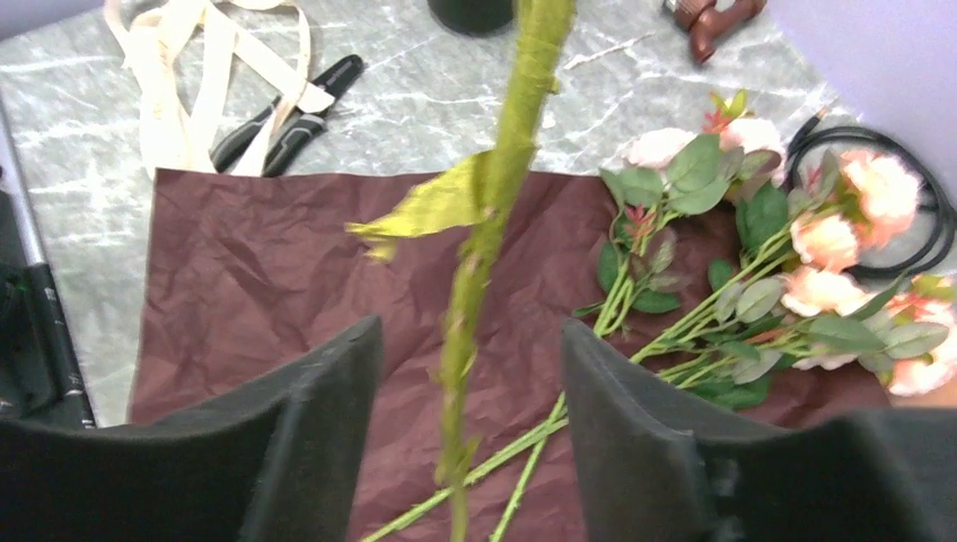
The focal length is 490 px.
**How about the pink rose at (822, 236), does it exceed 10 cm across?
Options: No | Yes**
No

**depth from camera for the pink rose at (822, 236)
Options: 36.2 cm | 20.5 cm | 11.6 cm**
36.2 cm

